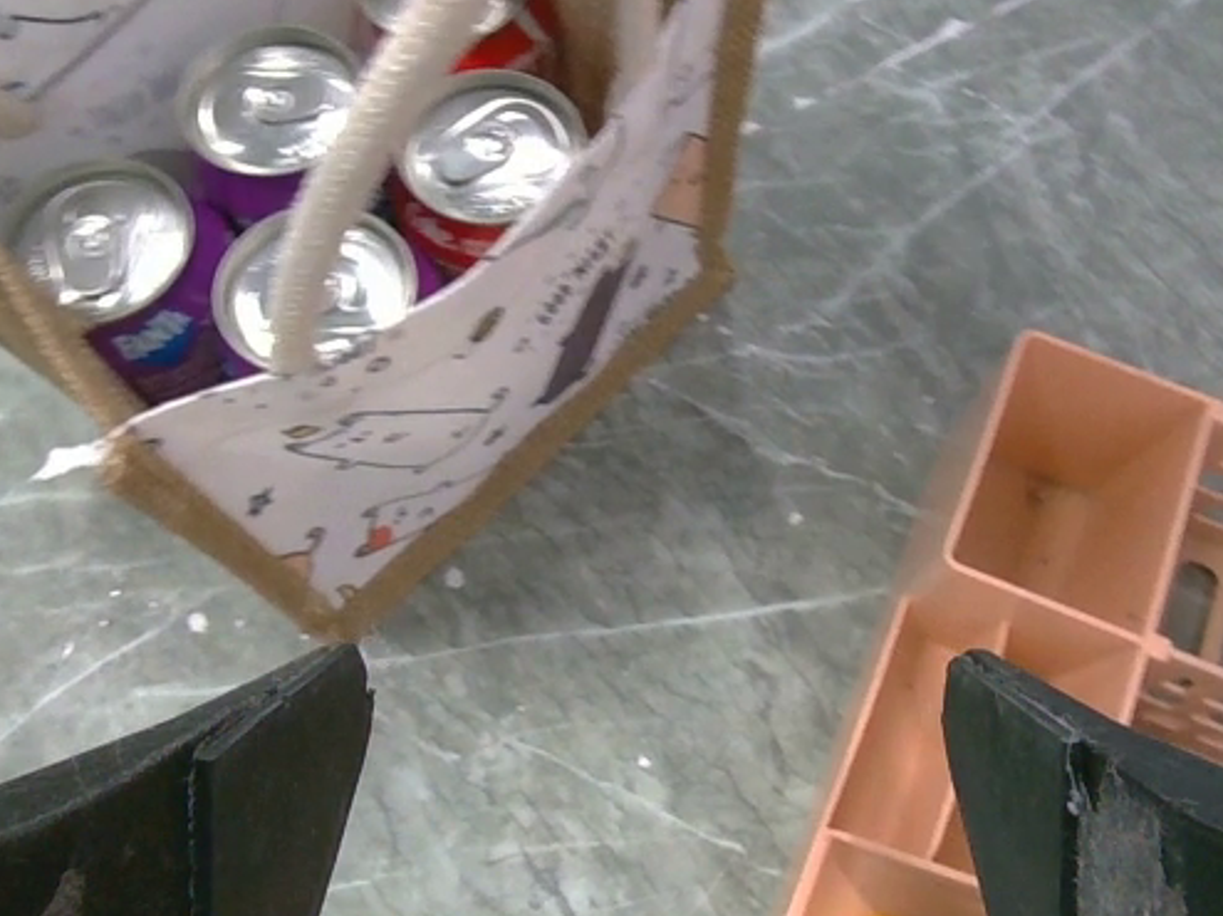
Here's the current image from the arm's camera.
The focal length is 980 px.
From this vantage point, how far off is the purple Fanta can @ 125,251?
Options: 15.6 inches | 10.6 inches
10.6 inches
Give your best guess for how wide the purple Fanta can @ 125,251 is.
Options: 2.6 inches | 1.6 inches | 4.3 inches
2.6 inches
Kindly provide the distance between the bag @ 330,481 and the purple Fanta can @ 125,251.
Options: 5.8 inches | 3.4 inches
3.4 inches
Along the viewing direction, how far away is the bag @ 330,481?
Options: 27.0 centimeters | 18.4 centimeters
27.0 centimeters
